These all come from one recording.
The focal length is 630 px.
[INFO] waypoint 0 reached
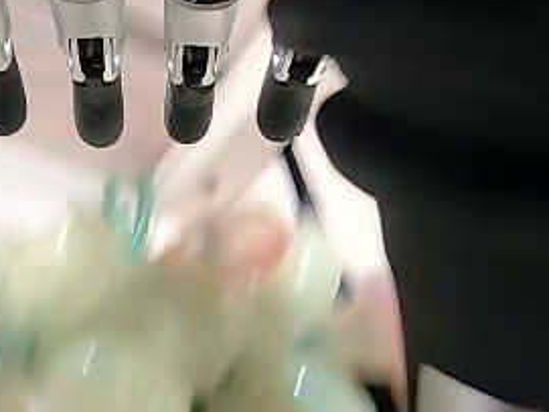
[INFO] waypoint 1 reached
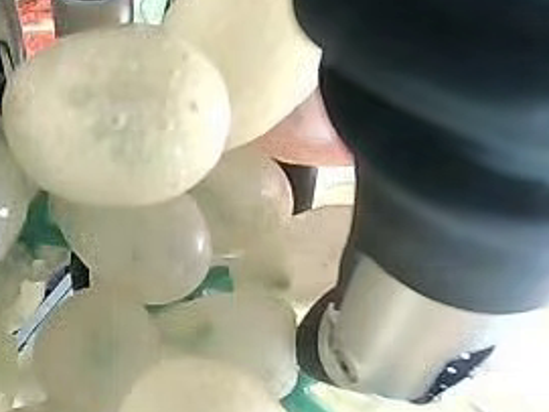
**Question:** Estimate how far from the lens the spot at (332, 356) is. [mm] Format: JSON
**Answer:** {"estimate_mm": 92}

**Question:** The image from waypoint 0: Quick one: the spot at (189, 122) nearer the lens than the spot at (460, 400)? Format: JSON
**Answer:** {"estimate": false}

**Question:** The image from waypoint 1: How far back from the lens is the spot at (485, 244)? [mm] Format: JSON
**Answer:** {"estimate_mm": 67}

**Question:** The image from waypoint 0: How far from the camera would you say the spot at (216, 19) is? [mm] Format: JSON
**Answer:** {"estimate_mm": 141}

